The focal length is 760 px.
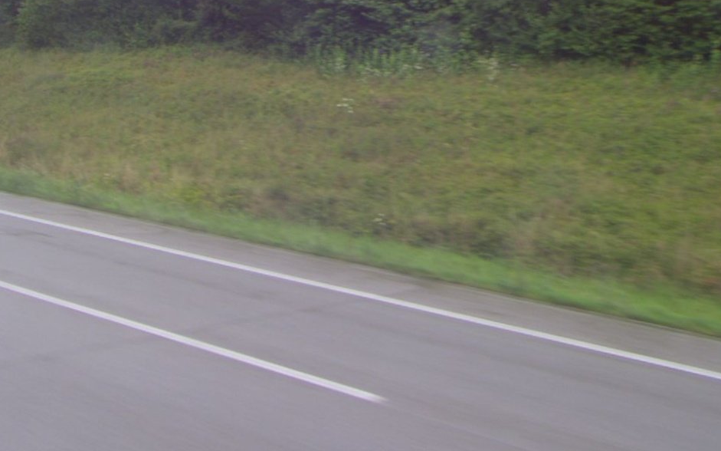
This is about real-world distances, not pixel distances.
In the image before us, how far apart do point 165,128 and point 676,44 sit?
16.3 m

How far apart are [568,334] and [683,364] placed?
4.16ft

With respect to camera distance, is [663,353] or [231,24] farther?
[231,24]

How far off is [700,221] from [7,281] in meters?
13.2

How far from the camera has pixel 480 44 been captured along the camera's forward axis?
25.2 m

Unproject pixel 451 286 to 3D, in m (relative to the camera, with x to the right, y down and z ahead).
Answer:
(1.35, 0.87, 11.59)

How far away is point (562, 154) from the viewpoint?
19.0 m

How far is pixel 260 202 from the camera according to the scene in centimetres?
1774

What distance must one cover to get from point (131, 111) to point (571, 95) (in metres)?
14.1

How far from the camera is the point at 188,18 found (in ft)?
108

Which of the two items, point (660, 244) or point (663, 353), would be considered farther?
point (660, 244)

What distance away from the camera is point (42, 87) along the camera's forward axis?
93.9 ft

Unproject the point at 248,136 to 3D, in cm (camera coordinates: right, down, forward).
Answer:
(-336, -254, 2225)

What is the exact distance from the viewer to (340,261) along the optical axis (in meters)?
12.9

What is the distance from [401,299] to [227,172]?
1093cm

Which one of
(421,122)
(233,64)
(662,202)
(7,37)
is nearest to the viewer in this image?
(662,202)

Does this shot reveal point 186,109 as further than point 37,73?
No

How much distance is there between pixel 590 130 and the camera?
19.8 metres

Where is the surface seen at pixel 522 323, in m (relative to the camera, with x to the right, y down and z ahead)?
(1.89, 1.09, 9.17)

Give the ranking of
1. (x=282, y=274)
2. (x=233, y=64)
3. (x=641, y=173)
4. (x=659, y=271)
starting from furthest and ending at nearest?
(x=233, y=64) > (x=641, y=173) > (x=659, y=271) > (x=282, y=274)

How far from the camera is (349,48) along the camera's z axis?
26.9m

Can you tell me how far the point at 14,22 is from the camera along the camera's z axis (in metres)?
35.2

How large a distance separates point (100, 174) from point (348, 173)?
19.2 feet
